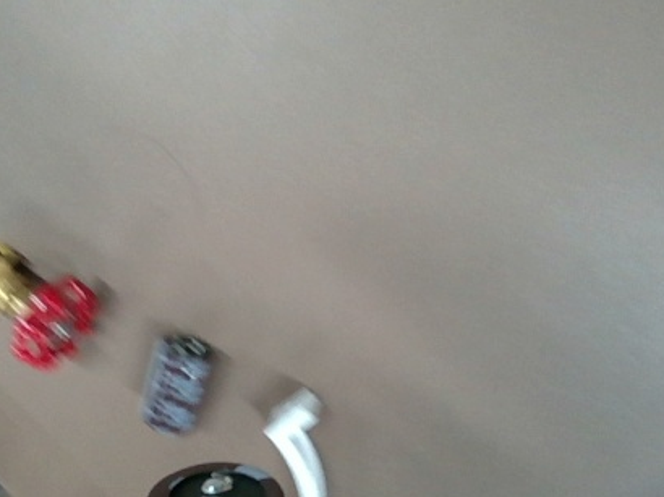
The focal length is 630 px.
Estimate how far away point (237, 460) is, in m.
0.364
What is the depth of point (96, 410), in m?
0.367
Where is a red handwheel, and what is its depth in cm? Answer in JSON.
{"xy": [65, 306], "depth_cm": 30.7}
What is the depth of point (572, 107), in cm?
27.6
